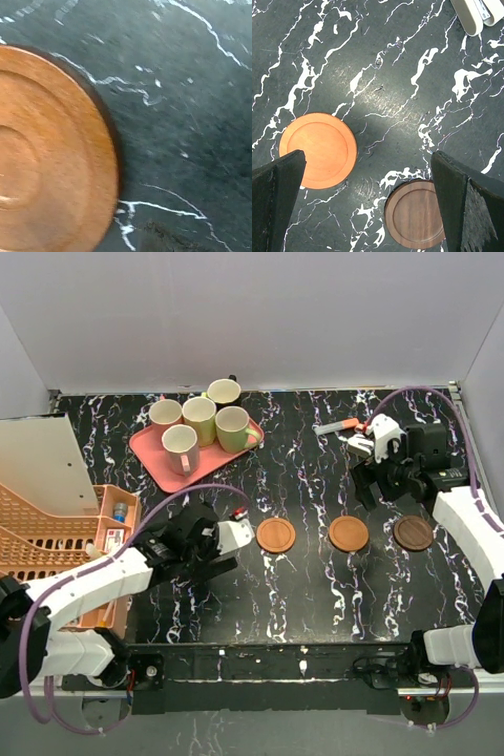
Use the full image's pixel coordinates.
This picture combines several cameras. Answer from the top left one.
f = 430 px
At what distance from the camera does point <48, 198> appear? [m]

I'd estimate 0.188 meters.

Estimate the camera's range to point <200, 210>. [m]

Estimated at 0.181 meters.

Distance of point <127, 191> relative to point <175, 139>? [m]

Roughly 0.030 meters.

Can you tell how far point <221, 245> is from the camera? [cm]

18.2 centimeters.

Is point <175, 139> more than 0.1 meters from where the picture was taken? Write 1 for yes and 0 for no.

1

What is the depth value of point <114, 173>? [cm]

Roughly 17.4 centimeters from the viewpoint.

